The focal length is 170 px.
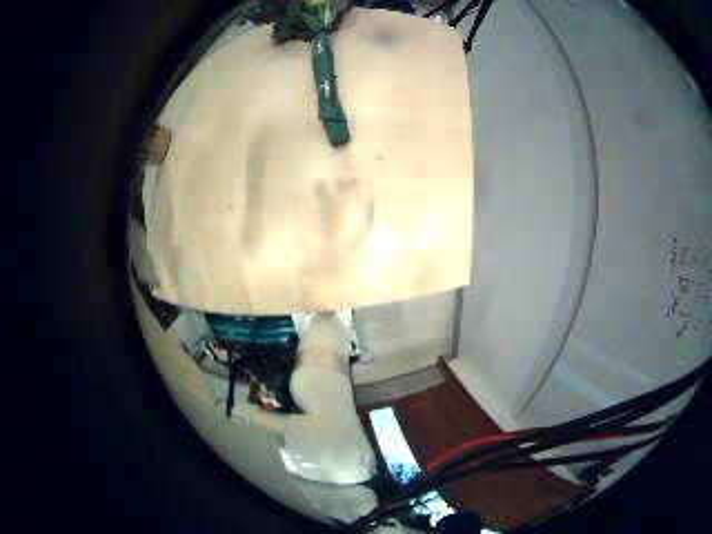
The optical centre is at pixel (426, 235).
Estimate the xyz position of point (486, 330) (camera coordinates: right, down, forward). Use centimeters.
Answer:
(40.4, 66.2, 102.4)

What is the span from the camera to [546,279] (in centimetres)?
64.6

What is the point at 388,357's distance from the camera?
126.2 centimetres

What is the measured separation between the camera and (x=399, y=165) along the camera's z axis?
289mm

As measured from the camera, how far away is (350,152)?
252mm

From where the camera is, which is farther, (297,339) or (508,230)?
(508,230)

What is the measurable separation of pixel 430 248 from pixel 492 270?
0.75 meters

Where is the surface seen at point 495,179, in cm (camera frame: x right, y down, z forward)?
(37.4, -31.1, 86.3)

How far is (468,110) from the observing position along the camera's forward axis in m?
0.33

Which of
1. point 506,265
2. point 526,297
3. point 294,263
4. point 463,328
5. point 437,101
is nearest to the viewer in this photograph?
point 294,263

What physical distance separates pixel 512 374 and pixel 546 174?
3.808 ft

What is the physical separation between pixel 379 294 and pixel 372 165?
0.24 m

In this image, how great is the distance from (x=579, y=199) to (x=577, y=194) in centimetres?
1.9

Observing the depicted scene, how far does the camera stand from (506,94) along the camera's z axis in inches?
25.46

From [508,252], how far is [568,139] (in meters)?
0.62

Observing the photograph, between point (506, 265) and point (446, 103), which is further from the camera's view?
point (506, 265)

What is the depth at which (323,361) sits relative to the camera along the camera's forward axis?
0.619 ft

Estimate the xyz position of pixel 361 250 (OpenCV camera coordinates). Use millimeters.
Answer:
(-119, 27, 287)

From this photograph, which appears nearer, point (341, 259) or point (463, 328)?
point (341, 259)

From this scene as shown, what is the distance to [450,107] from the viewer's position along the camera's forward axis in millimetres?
307

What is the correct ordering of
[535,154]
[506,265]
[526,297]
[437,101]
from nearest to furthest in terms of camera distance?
1. [437,101]
2. [535,154]
3. [526,297]
4. [506,265]

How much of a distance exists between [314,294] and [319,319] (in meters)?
0.07

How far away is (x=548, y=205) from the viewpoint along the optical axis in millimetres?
612
